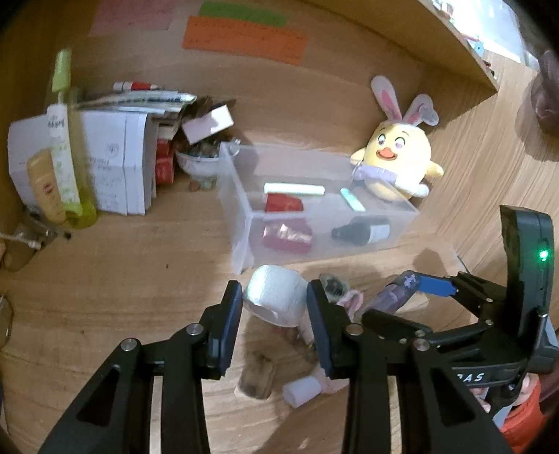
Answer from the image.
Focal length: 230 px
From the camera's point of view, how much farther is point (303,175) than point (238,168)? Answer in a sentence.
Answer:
In this image, point (303,175) is behind point (238,168) by roughly 4.8 cm.
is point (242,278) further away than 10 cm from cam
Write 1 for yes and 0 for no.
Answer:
1
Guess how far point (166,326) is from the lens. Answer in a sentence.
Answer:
From the lens, point (166,326) is about 16.1 cm away.
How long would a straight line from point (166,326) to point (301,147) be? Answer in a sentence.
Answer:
The distance of point (166,326) from point (301,147) is about 40.9 cm.
